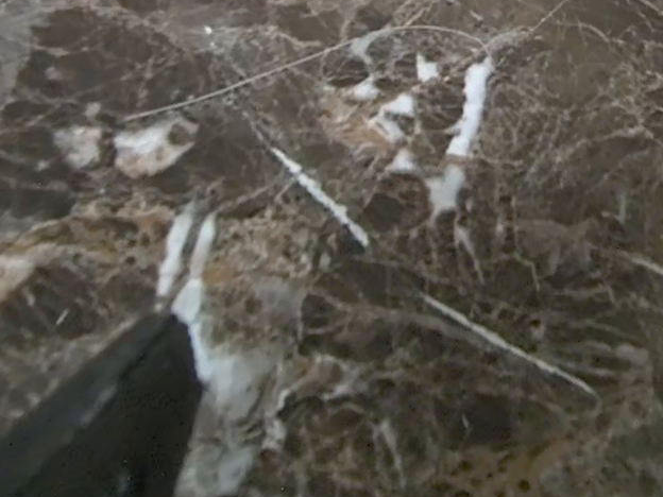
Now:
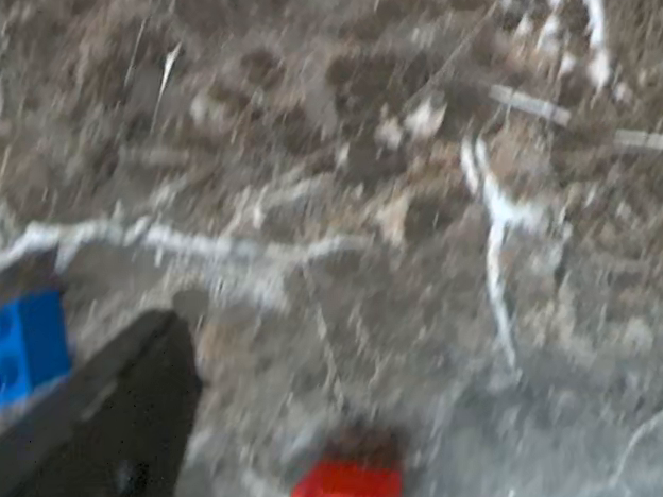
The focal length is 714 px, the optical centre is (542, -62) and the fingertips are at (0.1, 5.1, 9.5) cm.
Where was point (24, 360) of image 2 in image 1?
out of view
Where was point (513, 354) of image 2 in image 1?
out of view
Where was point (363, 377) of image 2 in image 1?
out of view
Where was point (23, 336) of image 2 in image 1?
out of view
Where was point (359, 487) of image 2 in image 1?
out of view
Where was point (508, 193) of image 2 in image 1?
[211, 323]
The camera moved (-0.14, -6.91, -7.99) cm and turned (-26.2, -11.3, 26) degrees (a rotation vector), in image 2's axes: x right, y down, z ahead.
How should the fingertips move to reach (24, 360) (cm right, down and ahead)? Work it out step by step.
Same point in image 1: out of view, so can't triangulate
Depth by eye ≈ 25.9 cm
Right of the camera ≈ -18.9 cm
Down from the camera ≈ 14.3 cm
Offset = (right, down, depth) - fingertips = (-18.9, 14.3, 25.9) - (0.1, 5.1, 9.5) = (-19.0, 9.2, 16.4) cm
Is that point where the fingertips would close? no
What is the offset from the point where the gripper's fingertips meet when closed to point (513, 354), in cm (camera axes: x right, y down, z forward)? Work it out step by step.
Same point in image 1: out of view, so can't triangulate
Depth by eye ≈ 24.6 cm
Right of the camera ≈ -1.0 cm
Down from the camera ≈ 13.4 cm
Offset = (right, down, depth) - fingertips = (-1.0, 13.4, 24.6) - (0.1, 5.1, 9.5) = (-1.1, 8.3, 15.1) cm
Is that point where the fingertips would close? no
